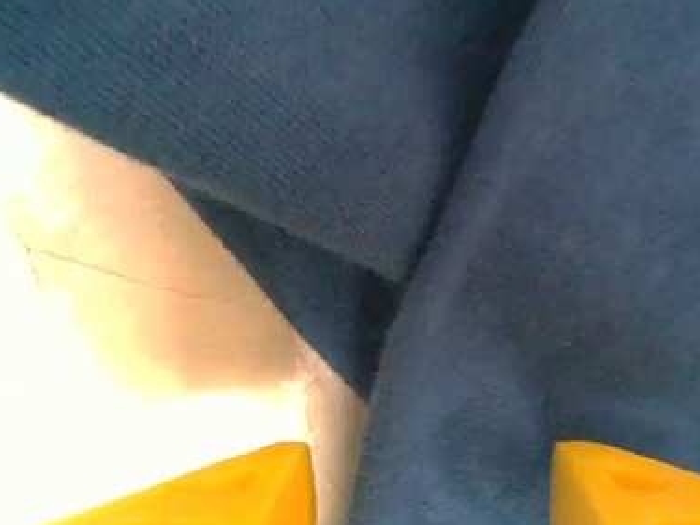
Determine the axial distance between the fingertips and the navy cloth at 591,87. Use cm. Roughly 1.9 cm.
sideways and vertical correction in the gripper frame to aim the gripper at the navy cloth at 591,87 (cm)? It's 2.0 cm to the right and 4.6 cm up.
